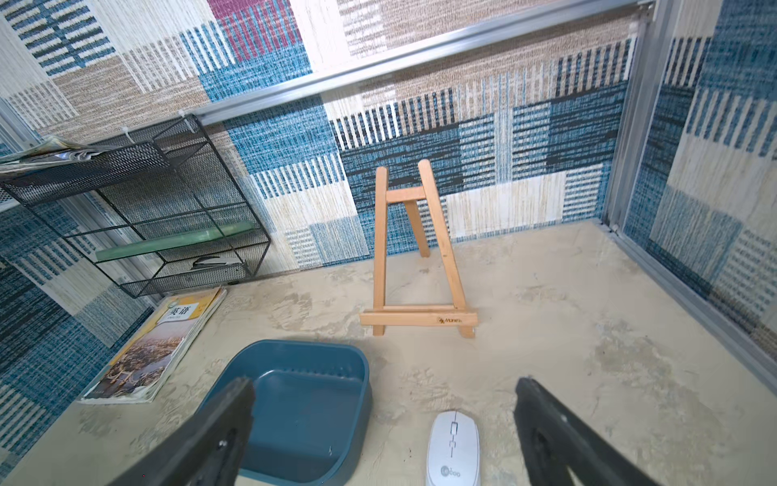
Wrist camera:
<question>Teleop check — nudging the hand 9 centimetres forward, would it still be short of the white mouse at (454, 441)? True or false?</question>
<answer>true</answer>
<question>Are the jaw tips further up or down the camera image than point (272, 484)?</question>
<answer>up</answer>
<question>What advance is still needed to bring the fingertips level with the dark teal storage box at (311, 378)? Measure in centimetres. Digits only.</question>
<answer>25.2</answer>
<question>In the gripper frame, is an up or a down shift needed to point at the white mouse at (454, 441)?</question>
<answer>down</answer>
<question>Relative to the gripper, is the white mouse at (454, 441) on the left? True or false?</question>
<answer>false</answer>
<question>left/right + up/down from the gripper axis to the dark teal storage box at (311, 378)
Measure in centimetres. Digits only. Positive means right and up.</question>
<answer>[-12.5, -31.3]</answer>
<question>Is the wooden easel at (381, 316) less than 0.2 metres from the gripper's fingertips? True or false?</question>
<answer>false</answer>
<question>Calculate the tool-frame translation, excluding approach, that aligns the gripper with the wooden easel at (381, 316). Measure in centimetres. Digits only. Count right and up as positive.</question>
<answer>[-0.7, -22.2]</answer>
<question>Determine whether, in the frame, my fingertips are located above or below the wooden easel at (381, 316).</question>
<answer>below</answer>
